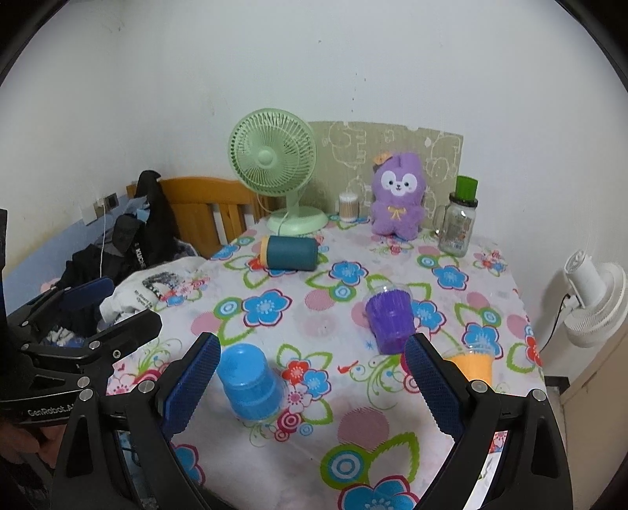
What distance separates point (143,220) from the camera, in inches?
32.4 in
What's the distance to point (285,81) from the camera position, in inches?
21.5 in
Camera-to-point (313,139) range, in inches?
18.4 in
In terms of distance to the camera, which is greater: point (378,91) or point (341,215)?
point (341,215)
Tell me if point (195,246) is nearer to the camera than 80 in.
yes
